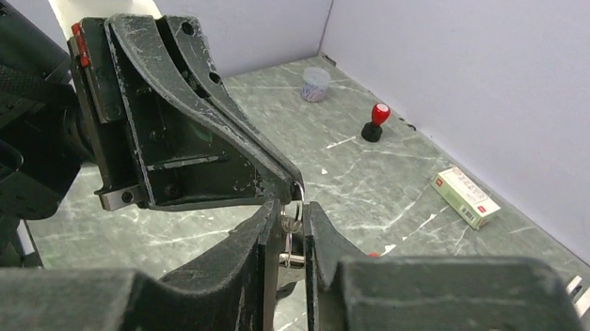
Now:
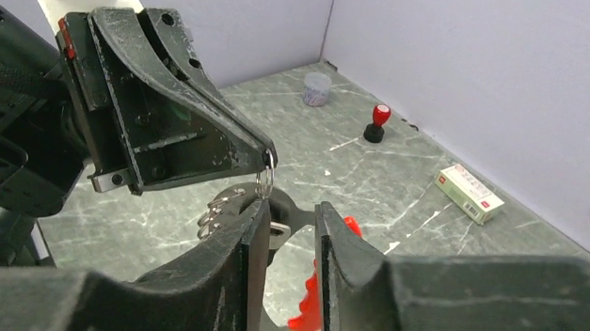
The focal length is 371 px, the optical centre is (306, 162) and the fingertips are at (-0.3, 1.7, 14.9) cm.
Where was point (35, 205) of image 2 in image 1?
[27, 208]
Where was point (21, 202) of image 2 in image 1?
[13, 205]
